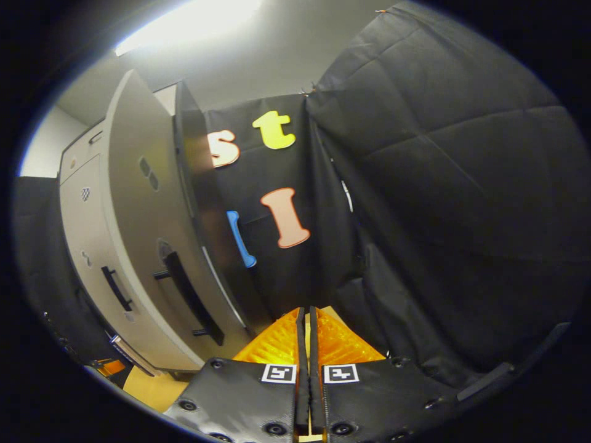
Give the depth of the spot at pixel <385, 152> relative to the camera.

About 574 mm from the camera.

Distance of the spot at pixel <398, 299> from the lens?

Approximately 779 mm.

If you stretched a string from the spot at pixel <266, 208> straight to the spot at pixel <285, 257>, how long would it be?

~271 mm

